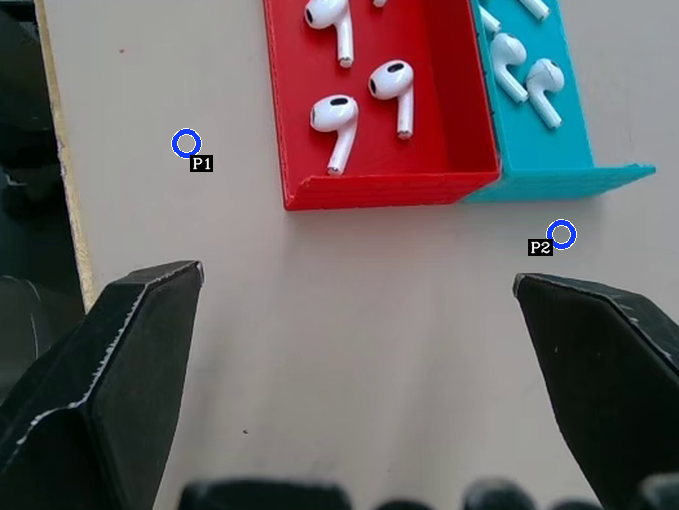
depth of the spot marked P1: 185 millimetres.
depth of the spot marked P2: 221 millimetres.
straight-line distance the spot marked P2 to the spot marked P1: 159 millimetres.
